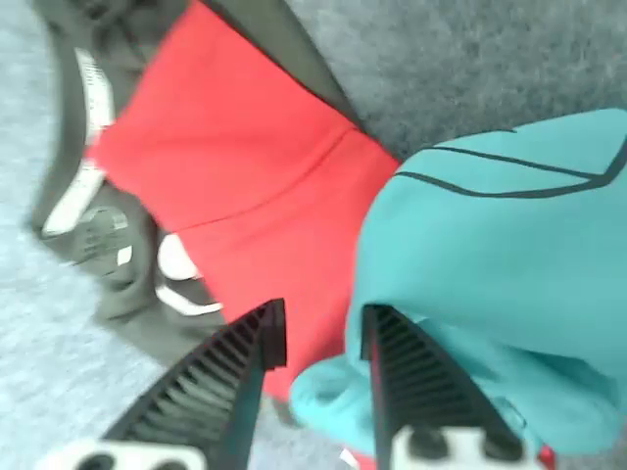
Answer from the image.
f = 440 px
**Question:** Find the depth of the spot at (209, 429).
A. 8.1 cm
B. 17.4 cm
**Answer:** A

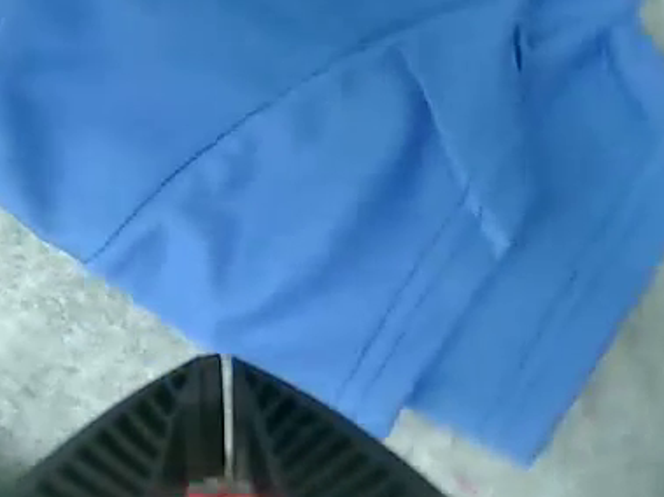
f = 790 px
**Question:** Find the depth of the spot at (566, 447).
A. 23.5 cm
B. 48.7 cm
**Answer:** A

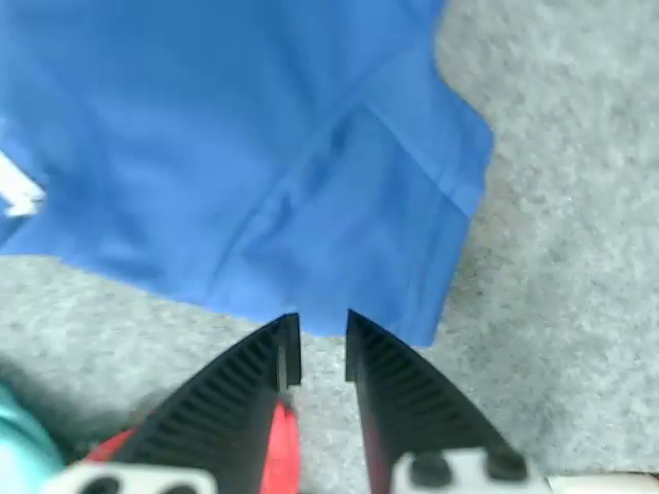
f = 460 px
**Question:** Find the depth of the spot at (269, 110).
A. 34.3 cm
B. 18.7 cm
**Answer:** B

